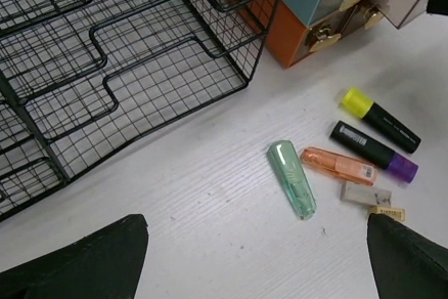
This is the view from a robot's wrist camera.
Keeping the green highlighter seen at <283, 158> visible while masking the purple highlighter seen at <367, 147>, from which side of the image should a card slide in: right or left?
right
If a sheet slid horizontally across the camera's lens and covered the purple highlighter seen at <367, 147> before the green highlighter seen at <283, 158>, which side did it come in from, left or right?
right
